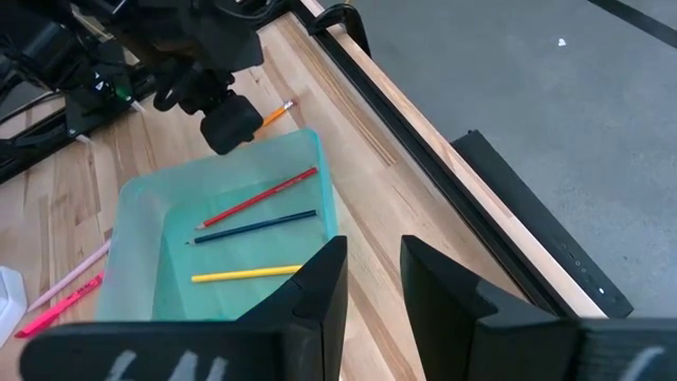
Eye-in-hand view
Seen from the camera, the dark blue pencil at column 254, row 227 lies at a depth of 42.5 centimetres.
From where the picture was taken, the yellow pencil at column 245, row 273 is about 39.7 centimetres away.
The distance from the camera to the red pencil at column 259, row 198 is 44.2 centimetres.
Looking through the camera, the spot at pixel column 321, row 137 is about 46.2 centimetres away.
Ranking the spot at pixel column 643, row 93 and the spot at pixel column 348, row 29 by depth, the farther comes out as the spot at pixel column 643, row 93.
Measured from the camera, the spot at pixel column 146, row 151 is 53.4 centimetres away.
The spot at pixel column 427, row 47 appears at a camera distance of 166.5 centimetres.
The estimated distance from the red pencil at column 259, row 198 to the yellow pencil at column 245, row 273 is 9.7 centimetres.
